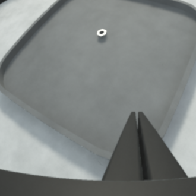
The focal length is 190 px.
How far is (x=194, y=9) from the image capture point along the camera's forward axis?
25.1 centimetres

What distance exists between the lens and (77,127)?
0.722 feet

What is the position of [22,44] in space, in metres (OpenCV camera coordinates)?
(-0.136, -0.093, 0.307)

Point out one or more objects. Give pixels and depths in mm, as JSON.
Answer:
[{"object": "nut", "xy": [101, 33], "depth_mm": 278}, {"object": "tray", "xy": [106, 67], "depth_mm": 249}]

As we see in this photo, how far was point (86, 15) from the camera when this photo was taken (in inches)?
12.23

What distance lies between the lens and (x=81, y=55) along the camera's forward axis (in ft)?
0.881

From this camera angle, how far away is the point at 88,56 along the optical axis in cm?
26.5

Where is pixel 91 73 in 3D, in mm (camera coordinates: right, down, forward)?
(-9, -32, 250)

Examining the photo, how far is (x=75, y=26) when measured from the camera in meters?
0.302

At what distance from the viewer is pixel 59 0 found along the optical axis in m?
0.331

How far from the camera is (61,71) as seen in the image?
263 millimetres
